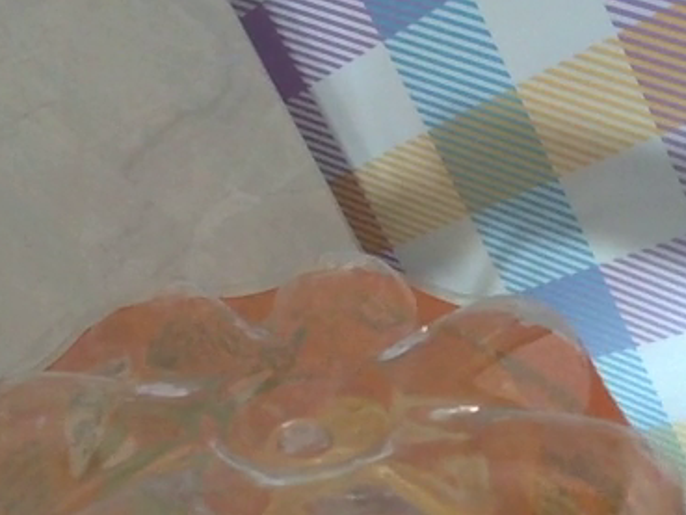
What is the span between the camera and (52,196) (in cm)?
41.5

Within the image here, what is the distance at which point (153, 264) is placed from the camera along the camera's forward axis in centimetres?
45.9

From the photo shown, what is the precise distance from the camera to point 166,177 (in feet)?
1.627

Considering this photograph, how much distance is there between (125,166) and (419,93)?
11.90 inches

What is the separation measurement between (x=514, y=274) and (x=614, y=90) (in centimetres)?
18.5

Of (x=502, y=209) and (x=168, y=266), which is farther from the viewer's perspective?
(x=502, y=209)

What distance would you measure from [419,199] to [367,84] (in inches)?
4.61

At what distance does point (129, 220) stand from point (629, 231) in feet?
1.387

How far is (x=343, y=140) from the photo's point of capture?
2.354 feet

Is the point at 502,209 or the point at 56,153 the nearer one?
the point at 56,153

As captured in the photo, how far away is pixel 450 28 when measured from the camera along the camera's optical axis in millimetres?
640

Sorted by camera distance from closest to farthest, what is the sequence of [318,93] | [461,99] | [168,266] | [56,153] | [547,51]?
[56,153] < [168,266] < [547,51] < [461,99] < [318,93]

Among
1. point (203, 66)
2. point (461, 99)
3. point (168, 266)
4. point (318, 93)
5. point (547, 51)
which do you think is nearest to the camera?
point (168, 266)

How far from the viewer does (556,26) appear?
0.606m

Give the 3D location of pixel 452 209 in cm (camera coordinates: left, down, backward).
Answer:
(-10.3, -4.4, -69.8)

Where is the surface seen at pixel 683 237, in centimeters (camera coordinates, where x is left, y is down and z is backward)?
(-28.6, -1.6, -62.3)

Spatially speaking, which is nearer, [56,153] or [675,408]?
[56,153]

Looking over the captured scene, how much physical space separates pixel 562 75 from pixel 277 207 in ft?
0.846

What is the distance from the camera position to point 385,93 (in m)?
0.684

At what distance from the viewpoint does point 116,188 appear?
0.455 m

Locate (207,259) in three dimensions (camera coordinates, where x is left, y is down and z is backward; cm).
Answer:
(9.2, 0.2, -49.8)

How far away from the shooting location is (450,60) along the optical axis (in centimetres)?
64.9

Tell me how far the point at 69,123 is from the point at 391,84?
1.056 ft
